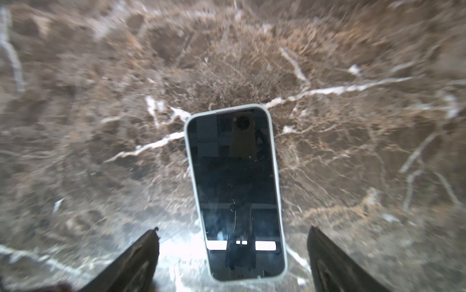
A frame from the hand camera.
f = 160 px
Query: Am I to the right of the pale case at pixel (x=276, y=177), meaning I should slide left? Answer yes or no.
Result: No
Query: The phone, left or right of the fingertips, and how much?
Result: It's 0.3 centimeters to the right.
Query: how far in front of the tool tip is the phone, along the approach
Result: Looks like 5.0 centimeters.
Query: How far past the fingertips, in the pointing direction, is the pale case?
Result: Roughly 5.2 centimeters.
